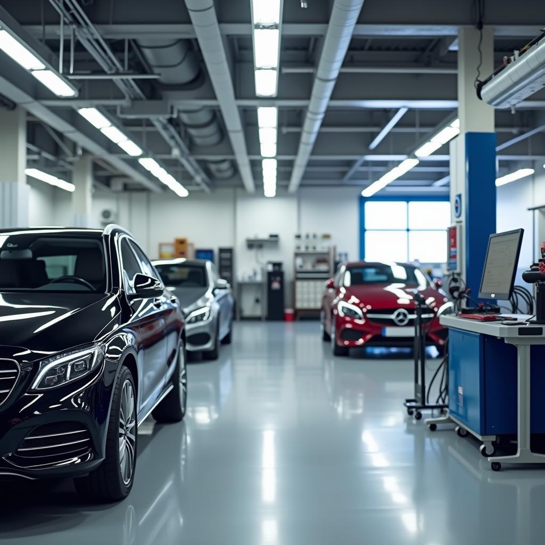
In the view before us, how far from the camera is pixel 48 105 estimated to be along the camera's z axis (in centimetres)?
817

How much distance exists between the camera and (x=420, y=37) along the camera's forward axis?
7.16m

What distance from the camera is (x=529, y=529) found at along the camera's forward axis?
255cm

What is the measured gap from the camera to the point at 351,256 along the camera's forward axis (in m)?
17.4

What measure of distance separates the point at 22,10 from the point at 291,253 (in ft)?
38.5

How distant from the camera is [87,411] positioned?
2445mm

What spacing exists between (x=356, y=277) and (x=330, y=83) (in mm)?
2920

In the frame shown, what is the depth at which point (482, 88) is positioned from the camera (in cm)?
554

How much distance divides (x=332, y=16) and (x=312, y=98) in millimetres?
2504

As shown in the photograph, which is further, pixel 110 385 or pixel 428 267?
pixel 428 267

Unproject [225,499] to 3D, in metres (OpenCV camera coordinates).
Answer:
(-0.23, 1.10, 2.93)

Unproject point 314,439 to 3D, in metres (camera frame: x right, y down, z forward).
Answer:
(0.29, 1.13, 4.09)

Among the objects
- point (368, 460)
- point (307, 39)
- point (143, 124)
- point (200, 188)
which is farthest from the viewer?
point (200, 188)

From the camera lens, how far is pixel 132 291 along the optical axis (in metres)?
3.42

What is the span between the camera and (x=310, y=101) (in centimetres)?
797

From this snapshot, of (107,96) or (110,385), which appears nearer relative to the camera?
(110,385)

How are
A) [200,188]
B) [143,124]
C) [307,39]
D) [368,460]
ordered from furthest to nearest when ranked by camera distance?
[200,188] > [143,124] > [307,39] > [368,460]

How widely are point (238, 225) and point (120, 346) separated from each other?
14.6 m

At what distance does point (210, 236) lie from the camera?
57.2ft

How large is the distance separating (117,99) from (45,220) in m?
10.1

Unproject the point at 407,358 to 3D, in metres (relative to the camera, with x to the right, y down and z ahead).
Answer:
(1.83, 1.16, 8.12)

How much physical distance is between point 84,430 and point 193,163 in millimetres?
10639

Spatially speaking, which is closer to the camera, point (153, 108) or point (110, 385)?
point (110, 385)
